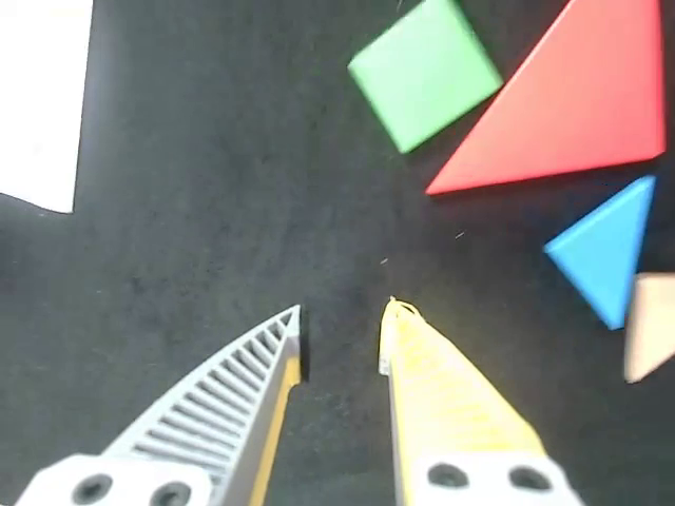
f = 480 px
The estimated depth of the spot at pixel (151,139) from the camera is 7 inches.
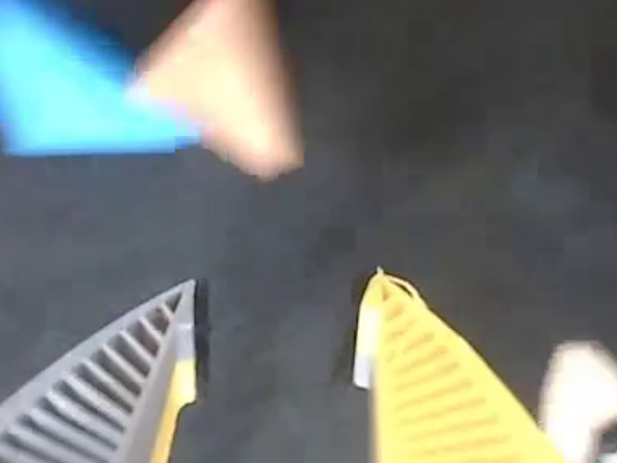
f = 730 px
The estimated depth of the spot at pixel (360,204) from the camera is 7 inches.
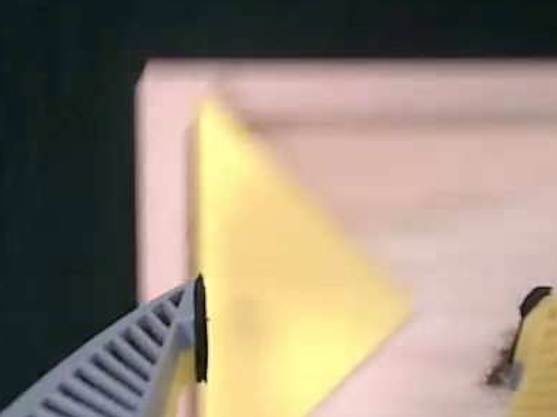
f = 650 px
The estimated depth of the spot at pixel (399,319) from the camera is 6 inches.
